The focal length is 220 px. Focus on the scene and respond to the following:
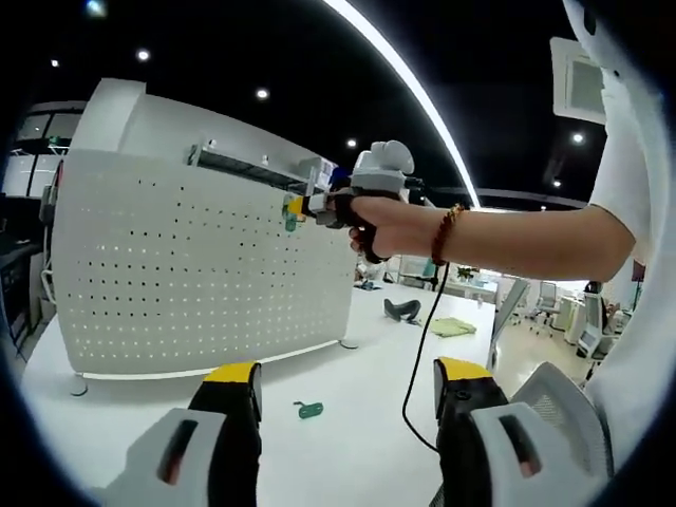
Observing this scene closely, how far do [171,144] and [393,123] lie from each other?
3029 millimetres

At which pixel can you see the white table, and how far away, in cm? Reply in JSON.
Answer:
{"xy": [349, 444], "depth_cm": 23.9}

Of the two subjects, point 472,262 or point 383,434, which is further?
point 383,434

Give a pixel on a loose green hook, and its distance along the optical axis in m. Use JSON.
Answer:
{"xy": [307, 409], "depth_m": 0.291}

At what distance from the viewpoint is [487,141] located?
2.615m

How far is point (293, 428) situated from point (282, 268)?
0.307 metres

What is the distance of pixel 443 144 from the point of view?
315.8 cm

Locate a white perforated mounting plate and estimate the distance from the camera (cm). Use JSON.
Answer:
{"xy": [201, 275], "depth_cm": 32.1}

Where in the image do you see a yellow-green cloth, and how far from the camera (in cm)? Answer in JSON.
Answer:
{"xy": [454, 326], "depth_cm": 84.6}

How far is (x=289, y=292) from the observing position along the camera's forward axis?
474mm

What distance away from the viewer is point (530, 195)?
362.1 centimetres

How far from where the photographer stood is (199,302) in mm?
321

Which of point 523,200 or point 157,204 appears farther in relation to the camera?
point 523,200

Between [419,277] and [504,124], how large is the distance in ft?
8.291

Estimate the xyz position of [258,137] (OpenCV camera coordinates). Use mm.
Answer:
(-1204, -1704, 2664)

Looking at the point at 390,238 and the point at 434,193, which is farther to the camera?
the point at 434,193

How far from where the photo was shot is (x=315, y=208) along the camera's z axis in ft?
0.951

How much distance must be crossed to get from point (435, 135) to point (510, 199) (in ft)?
9.241

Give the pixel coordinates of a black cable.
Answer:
(418, 357)

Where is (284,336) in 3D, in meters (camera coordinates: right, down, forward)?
(-0.134, 0.177, 0.475)

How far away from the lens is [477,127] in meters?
2.380

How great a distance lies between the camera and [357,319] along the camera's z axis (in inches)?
34.65
